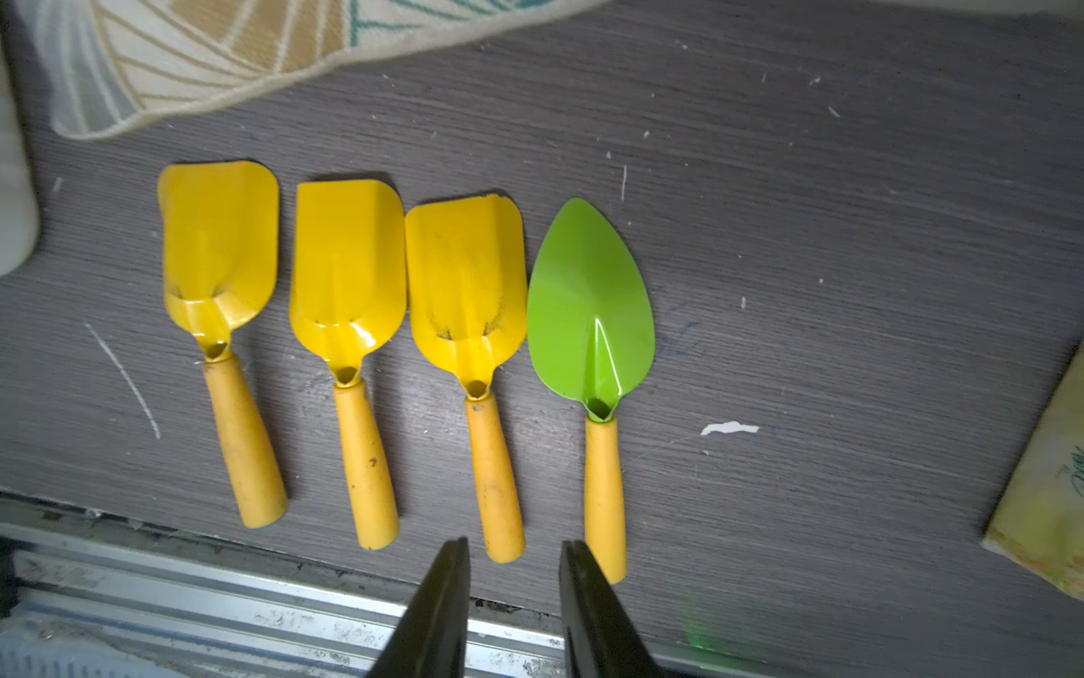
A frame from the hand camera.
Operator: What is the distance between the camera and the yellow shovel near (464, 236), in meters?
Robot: 0.201 meters.
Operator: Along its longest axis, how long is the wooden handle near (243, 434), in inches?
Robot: Best guess, 3.8 inches.
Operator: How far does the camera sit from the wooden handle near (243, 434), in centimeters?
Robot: About 21.8 centimeters from the camera.
